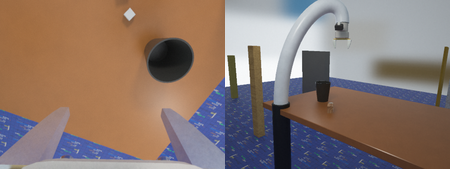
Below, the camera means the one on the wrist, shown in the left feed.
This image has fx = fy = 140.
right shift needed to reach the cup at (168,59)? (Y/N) Y
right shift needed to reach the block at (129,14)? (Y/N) Y
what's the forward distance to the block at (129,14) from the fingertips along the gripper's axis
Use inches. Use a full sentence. The forward distance from the fingertips along the gripper's pointing direction to the block at (129,14) is 11.6 in.
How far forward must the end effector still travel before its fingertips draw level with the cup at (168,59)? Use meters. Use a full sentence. The gripper's remaining advance to be level with the cup at (168,59) is 0.280 m.
